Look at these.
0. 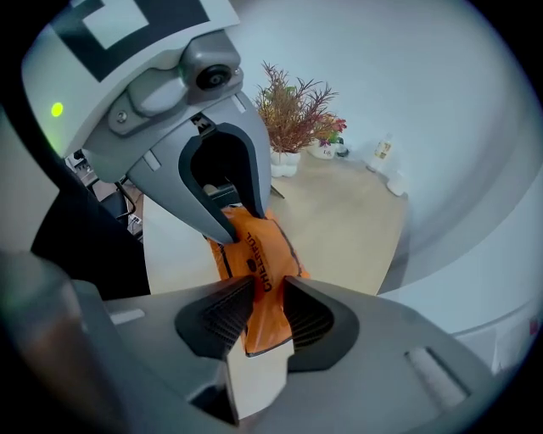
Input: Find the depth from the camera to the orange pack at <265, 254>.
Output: 4.6 in
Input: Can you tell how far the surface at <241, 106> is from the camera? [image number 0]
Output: 3.2 in
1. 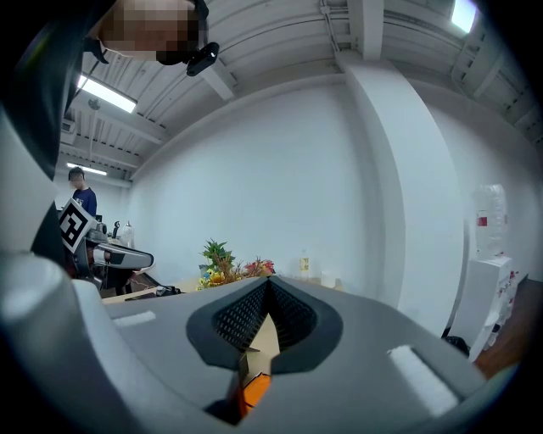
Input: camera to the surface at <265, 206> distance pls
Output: 39.6 in
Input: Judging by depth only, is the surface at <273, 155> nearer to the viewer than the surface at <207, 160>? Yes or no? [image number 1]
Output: yes
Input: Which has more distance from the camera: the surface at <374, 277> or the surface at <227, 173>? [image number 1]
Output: the surface at <227, 173>
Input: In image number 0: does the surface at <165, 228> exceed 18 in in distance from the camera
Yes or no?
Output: no
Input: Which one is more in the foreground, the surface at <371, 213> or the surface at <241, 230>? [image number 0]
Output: the surface at <241, 230>
